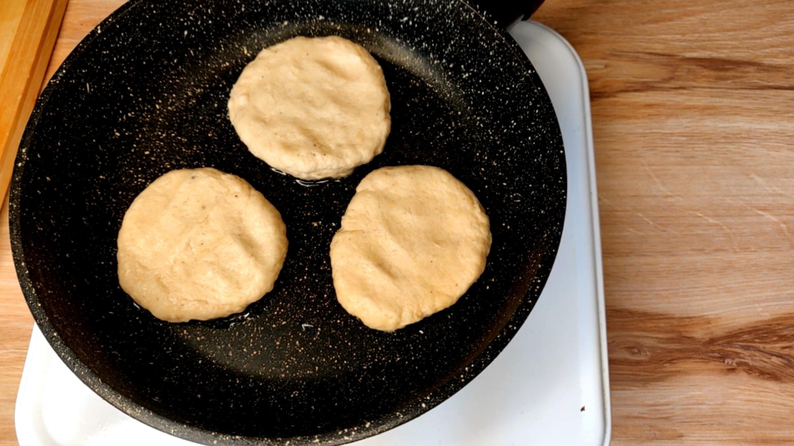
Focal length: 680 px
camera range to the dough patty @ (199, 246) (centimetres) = 33.3
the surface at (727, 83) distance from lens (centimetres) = 40.3
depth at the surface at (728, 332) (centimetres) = 36.9
